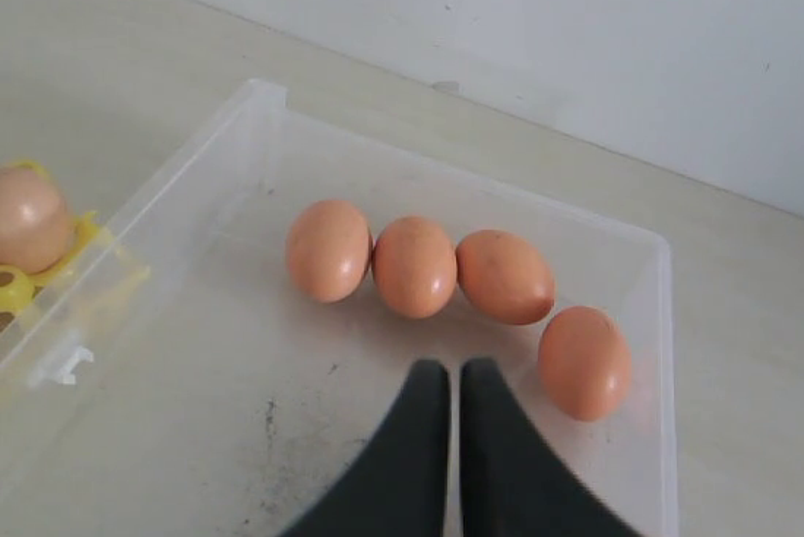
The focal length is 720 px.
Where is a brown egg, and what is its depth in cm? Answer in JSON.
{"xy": [582, 348], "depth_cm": 33.3}
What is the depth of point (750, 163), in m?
0.522
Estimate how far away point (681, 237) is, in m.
0.494
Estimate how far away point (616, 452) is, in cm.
34.4
